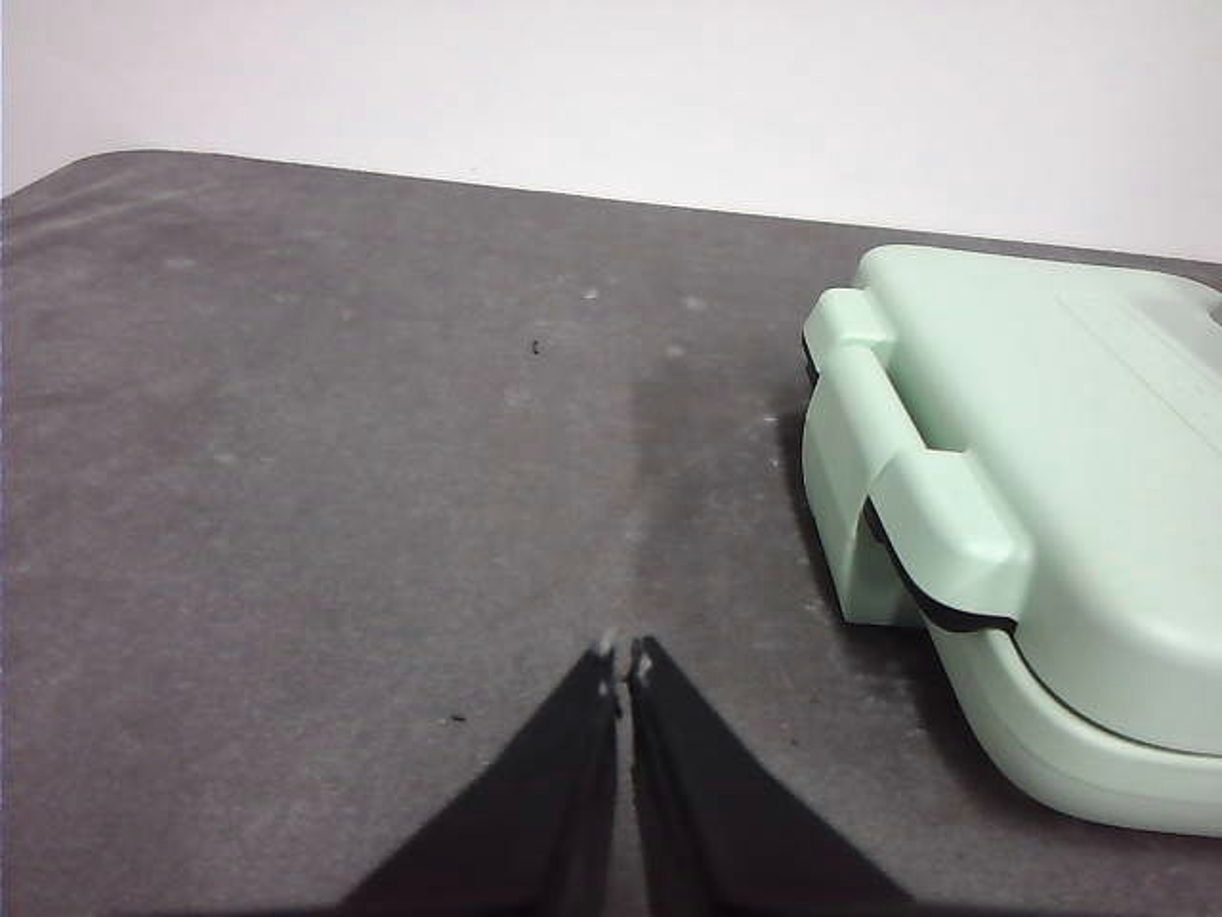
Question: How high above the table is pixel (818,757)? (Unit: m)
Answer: Measured up from the table, pixel (818,757) is at 0.000 m.

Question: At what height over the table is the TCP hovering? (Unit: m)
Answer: The fingertips are 0.114 m off the table.

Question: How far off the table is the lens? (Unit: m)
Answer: The lens's height over the table is 0.206 m.

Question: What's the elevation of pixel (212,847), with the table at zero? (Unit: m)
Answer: Measured up from the table, pixel (212,847) is at 0.000 m.

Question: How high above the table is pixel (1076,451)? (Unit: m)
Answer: Relative to the table, the height of pixel (1076,451) is 0.088 m.

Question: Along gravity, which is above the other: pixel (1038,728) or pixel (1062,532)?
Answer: The one that's higher is pixel (1062,532).

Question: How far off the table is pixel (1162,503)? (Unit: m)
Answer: Measured up from the table, pixel (1162,503) is at 0.088 m.

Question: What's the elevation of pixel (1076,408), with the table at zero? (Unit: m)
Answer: Pixel (1076,408) is 0.088 m above the table.

